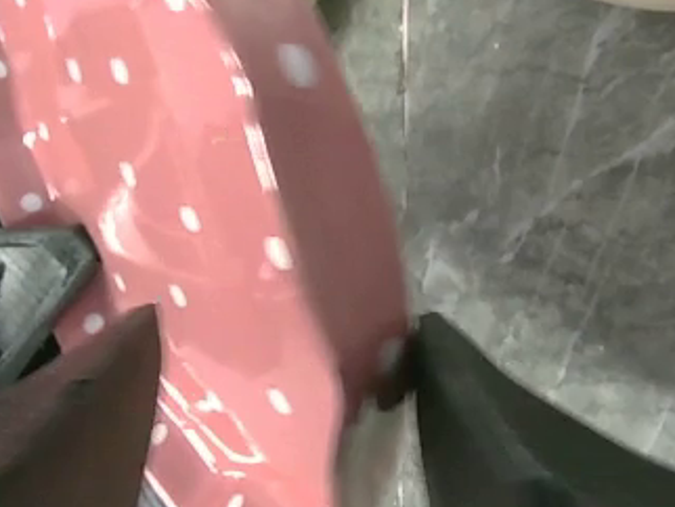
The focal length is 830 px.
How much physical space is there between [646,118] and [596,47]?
0.083 ft

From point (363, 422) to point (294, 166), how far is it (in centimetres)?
4.5

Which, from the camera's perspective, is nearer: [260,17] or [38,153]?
[260,17]

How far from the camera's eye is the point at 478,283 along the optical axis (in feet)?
0.92

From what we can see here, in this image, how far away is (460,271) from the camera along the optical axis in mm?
290

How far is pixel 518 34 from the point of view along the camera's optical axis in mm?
246

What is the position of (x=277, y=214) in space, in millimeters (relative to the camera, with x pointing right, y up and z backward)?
(-8, 5, -111)

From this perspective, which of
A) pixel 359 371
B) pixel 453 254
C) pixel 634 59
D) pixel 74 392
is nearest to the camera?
pixel 74 392

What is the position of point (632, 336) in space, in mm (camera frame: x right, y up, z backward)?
(79, -22, -225)

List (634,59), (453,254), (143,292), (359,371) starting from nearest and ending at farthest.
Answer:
(359,371) → (634,59) → (143,292) → (453,254)

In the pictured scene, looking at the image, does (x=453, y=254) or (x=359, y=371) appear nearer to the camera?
(x=359, y=371)

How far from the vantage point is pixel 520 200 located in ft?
0.84

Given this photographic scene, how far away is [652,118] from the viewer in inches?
8.18

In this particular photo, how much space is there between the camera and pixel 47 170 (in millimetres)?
254

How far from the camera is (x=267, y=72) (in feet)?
0.36

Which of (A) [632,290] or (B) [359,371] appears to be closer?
(B) [359,371]

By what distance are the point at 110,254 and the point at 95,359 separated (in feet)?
0.44

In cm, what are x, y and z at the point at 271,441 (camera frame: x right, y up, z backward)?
(-1.7, -4.7, -21.0)

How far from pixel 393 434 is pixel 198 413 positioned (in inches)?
4.02

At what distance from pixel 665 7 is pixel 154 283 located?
0.486 feet

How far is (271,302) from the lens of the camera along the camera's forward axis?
7.37 inches

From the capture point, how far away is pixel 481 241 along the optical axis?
27.6cm

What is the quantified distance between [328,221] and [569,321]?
0.15 m
